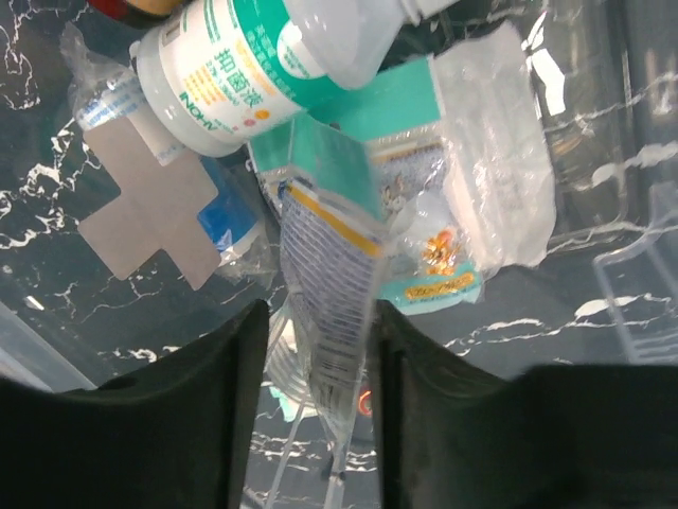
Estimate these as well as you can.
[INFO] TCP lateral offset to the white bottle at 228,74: 2.3 centimetres to the left
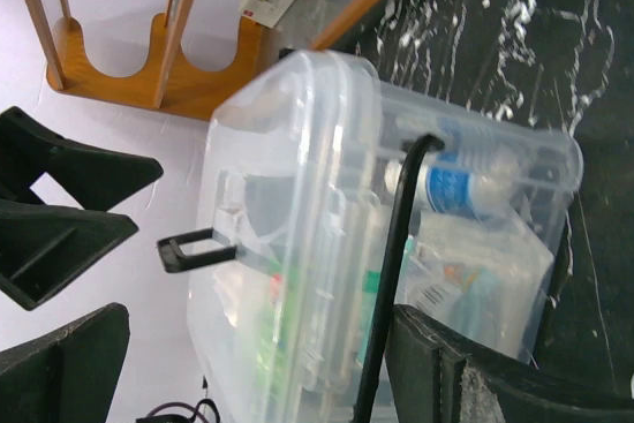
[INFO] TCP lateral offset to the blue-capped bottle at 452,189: 7.1 centimetres to the right
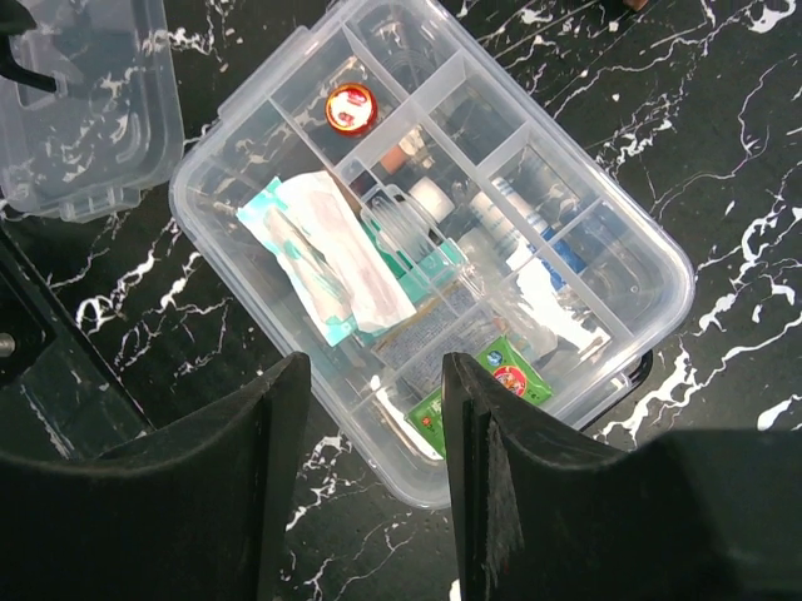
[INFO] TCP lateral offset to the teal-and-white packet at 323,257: 2.8 centimetres to the left
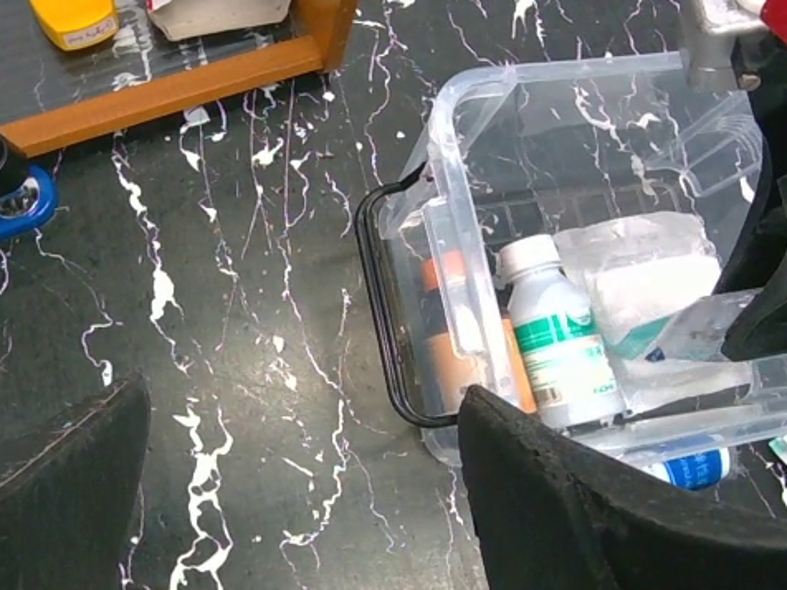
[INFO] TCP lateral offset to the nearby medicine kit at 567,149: 14.1 centimetres to the right
